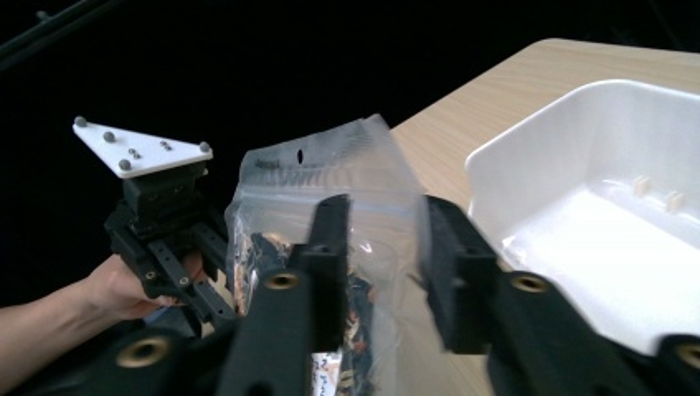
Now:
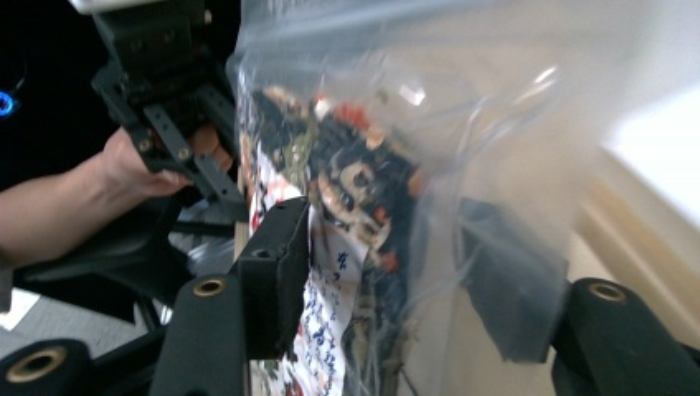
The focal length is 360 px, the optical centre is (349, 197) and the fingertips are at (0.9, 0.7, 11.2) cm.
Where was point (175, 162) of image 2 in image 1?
[176, 288]
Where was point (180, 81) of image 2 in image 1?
[180, 221]
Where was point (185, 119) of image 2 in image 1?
[178, 250]
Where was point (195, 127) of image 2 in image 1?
[182, 255]
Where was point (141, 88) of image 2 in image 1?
[149, 228]
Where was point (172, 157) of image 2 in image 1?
[173, 284]
